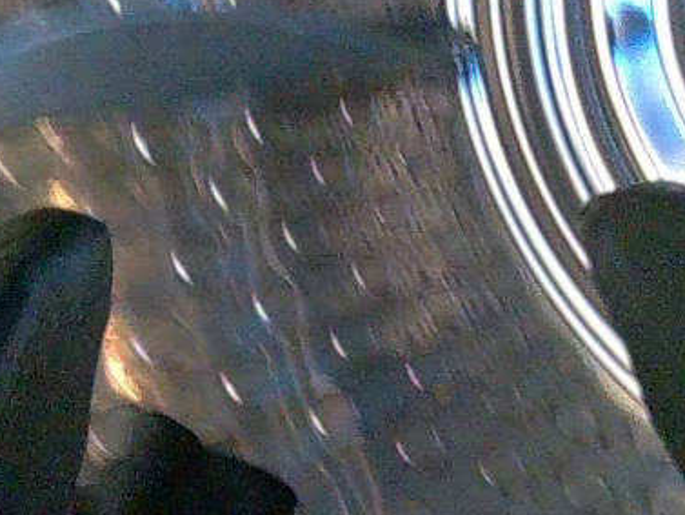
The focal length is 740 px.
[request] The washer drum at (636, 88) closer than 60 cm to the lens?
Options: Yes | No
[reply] Yes
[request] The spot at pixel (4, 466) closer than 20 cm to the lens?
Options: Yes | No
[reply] Yes
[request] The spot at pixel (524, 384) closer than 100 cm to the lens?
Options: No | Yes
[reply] Yes
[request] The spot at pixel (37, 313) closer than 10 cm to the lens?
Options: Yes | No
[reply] Yes
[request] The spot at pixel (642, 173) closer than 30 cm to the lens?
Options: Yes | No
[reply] No
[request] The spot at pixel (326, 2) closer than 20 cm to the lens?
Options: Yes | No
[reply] No
